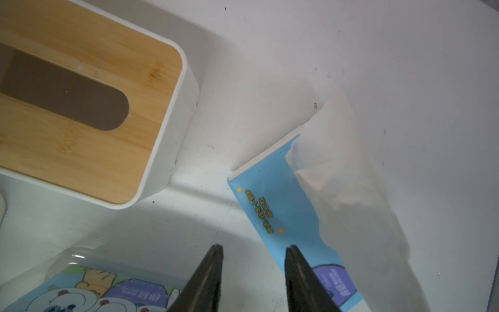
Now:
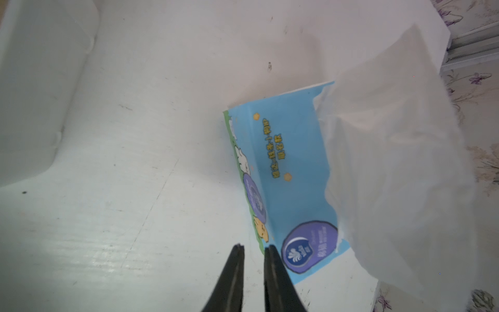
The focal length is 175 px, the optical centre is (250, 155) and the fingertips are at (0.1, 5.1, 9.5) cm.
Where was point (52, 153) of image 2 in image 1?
[169, 177]
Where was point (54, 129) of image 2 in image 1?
[172, 162]
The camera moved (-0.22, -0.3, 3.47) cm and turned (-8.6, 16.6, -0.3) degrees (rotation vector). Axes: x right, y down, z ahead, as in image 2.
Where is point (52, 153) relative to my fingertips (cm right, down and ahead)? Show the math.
In image 1: (169, 177)
Lens distortion: small
Corrected for the turn = (169, 177) rotated by (8.6, -16.6, 0.3) degrees = (97, 152)
Disparity in x = 97 − 52 = 45 px
Pixels from centre = 97 − 250 = -153 px
Depth = (focal length × move right − pixels from centre × move ahead) ÷ disparity = (175 × (-0.22) − (-153) × 3.47) ÷ 45 = (-38.5 − (-530.91)) ÷ 45 = 492.41 ÷ 45 = 10.9 cm
Right of the camera = (x − centre x) × depth ÷ focal length = (52 − 250) × 10.9 ÷ 175 = -12.3 cm
Down from the camera = (y − centre y) × depth ÷ focal length = (153 − 155) × 10.9 ÷ 175 = -0.1 cm
From the fingertips = (right, down, depth) − fingertips = (-12.3, -0.1, 10.9) − (0.1, 5.1, 9.5) = (-12.4, -5.2, 1.4) cm
Between the fingers? no
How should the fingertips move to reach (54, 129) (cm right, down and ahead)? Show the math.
In image 1: (172, 162)
Lens distortion: small
Corrected for the turn = (172, 162) rotated by (8.6, -16.6, 0.3) degrees = (99, 134)
Disparity in x = 99 − 54 = 45 px
Pixels from centre = 99 − 250 = -151 px
Depth = (focal length × move right − pixels from centre × move ahead) ÷ disparity = (175 × (-0.22) − (-151) × 3.47) ÷ 45 = (-38.5 − (-523.97)) ÷ 45 = 485.47 ÷ 45 = 10.8 cm
Right of the camera = (x − centre x) × depth ÷ focal length = (54 − 250) × 10.8 ÷ 175 = -12.1 cm
Down from the camera = (y − centre y) × depth ÷ focal length = (129 − 155) × 10.8 ÷ 175 = -1.6 cm
From the fingertips = (right, down, depth) − fingertips = (-12.1, -1.6, 10.8) − (0.1, 5.1, 9.5) = (-12.2, -6.7, 1.3) cm
Between the fingers? no
